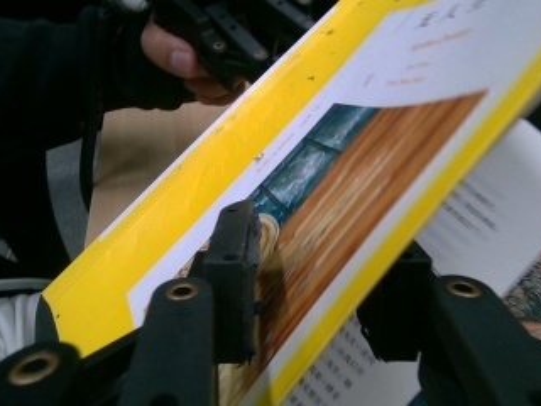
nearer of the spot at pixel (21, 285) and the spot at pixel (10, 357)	spot at pixel (10, 357)
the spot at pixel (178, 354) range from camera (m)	0.054
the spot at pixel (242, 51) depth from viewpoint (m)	0.197
